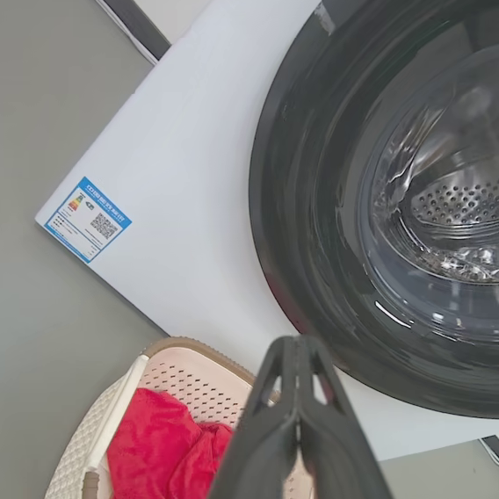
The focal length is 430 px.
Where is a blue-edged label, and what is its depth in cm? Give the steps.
Position in the image: (87, 221)
Edges: (63, 201), (110, 241)
Span in the image = √((110 − 63)² + (241 − 201)²) = 62 px
Physical span ≈ 7.0 cm
Distance = focal length × physical span / span in the image = 430 × 7.0 / 62 = 48.5 cm
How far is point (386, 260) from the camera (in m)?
0.474
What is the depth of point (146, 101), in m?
0.407
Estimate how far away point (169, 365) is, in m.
0.505
